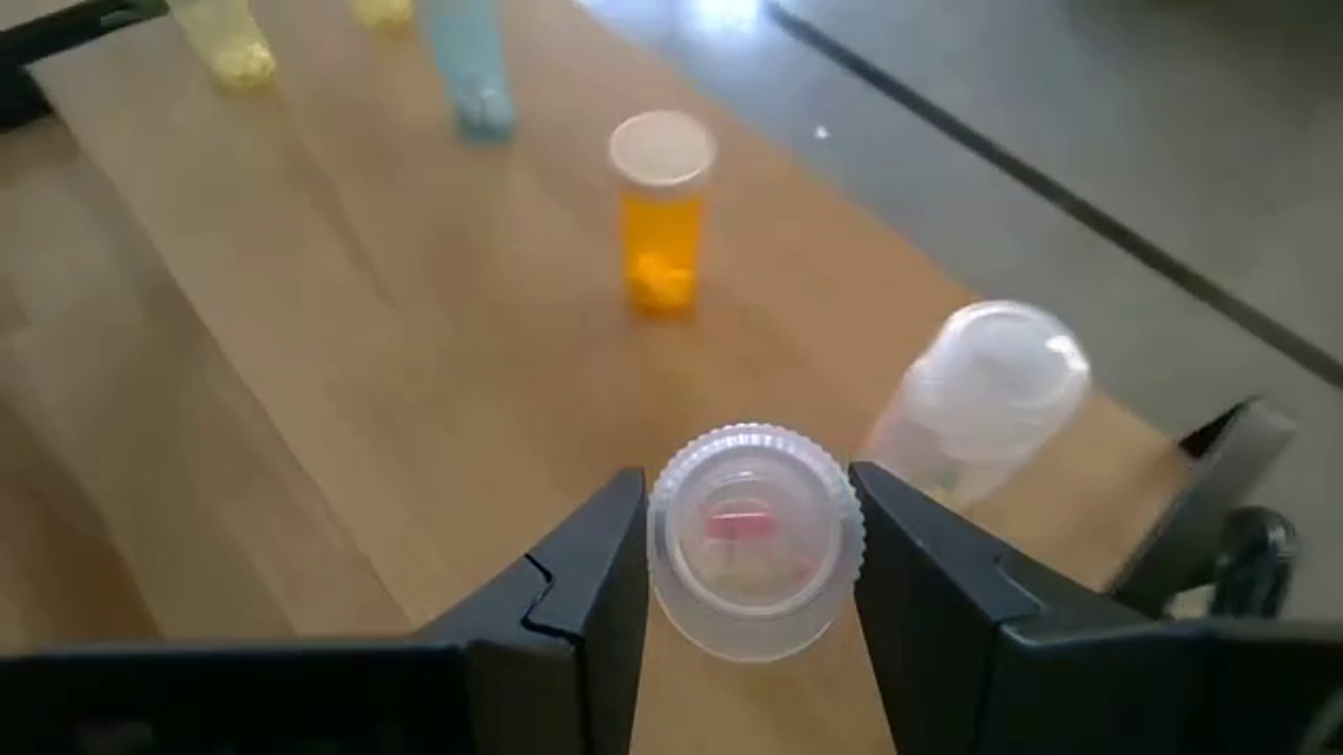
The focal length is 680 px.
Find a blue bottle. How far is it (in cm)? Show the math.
Position in the image: (477, 32)
Endpoints: (440, 75), (502, 63)
Span in the image = sqrt((502 - 440)^2 + (75 - 63)^2) = 63 px
True span: about 2.2 cm
Depth = focal length * true span / span in the image = 680 * 2.2 / 63 = 23.7 cm
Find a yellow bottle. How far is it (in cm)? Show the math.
Position in the image: (659, 139)
Endpoints: (620, 212), (704, 212)
Span in the image = 704 - 620 = 84 px
True span: about 2.2 cm
Depth = focal length * true span / span in the image = 680 * 2.2 / 84 = 17.8 cm
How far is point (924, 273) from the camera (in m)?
0.232
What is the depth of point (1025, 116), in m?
1.753
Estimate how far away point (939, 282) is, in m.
0.230
